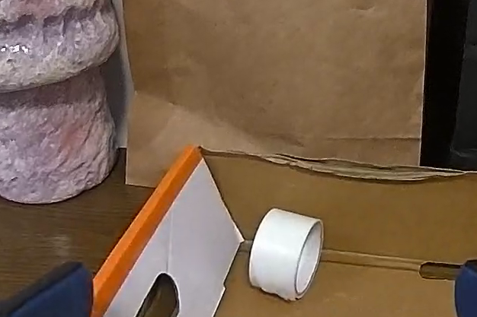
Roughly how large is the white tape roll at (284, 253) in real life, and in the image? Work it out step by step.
Actual size ≈ 4.5 cm
Opposite edges: (273, 296), (296, 213)
Size in the image = √((296 - 273)² + (296 - 213)²) = 86 px
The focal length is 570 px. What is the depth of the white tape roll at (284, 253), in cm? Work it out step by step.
Distance from the camera = focal length × actual size / size in the image = 570 × 4.5 / 86 = 29.8 cm
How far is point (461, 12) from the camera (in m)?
0.308
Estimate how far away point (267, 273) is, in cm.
28.5
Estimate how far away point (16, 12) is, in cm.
30.9
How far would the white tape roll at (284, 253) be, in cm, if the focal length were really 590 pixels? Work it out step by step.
Distance from the camera = focal length × actual size / size in the image = 590 × 4.5 / 86 = 30.9 cm
